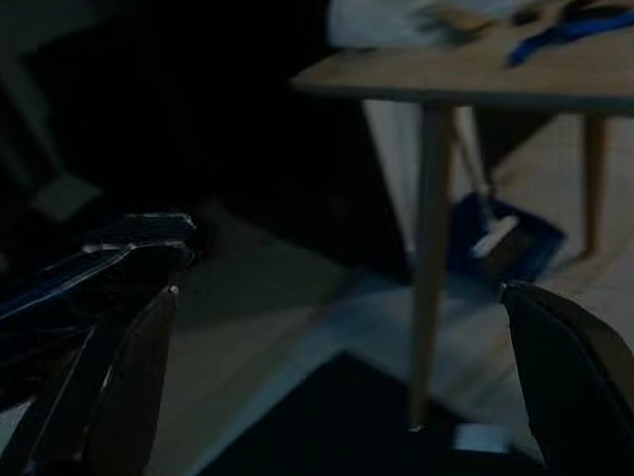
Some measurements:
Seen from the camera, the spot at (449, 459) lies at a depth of 0.954m.
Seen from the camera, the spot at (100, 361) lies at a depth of 0.081m.
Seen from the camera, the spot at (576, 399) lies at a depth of 0.086m.
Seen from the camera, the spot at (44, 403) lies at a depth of 0.076m.
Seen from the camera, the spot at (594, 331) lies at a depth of 0.088m.
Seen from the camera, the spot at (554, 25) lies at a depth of 0.549m.
